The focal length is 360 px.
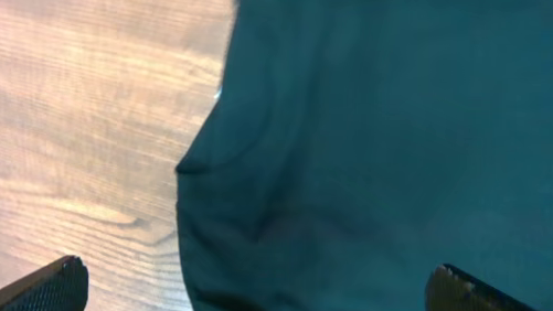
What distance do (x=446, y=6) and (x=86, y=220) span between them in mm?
375

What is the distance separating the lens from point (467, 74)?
286 mm

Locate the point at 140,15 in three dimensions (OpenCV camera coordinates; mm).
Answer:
(-126, -130, 324)

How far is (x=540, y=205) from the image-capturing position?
285 mm

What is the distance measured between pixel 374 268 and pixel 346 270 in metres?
0.02

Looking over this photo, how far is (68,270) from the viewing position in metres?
0.09

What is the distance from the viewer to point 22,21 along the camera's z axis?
34.3cm

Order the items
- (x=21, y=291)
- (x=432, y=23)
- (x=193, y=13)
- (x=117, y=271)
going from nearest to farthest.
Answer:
(x=21, y=291) → (x=432, y=23) → (x=193, y=13) → (x=117, y=271)

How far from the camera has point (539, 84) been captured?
279 mm

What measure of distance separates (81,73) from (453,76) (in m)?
0.33

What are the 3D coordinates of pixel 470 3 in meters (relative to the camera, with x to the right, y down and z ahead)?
(0.151, -0.118, 0.282)

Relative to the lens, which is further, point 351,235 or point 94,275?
point 94,275

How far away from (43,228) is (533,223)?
1.460ft

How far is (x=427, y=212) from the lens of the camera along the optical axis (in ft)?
0.98

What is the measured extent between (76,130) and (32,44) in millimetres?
99

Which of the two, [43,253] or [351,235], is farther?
[43,253]

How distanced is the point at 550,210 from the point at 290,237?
203 millimetres

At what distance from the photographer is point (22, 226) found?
0.36m

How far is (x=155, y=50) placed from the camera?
325mm

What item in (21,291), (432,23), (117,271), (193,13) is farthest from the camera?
(117,271)

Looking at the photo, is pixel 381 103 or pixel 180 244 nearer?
pixel 381 103

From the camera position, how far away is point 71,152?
345 millimetres

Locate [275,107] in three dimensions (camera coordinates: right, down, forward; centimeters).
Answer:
(-0.1, -4.1, 31.0)
